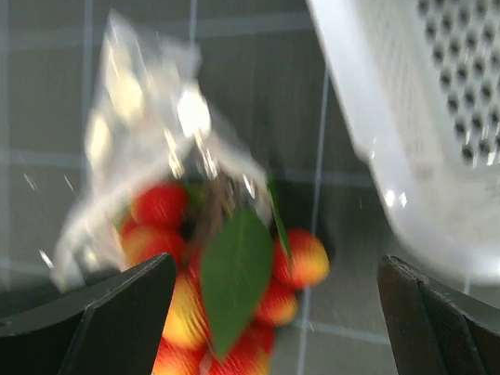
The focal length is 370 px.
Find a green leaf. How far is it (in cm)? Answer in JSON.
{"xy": [235, 274], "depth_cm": 20.2}
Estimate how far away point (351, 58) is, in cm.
14.2
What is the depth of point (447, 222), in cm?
14.8
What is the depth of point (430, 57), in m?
0.221
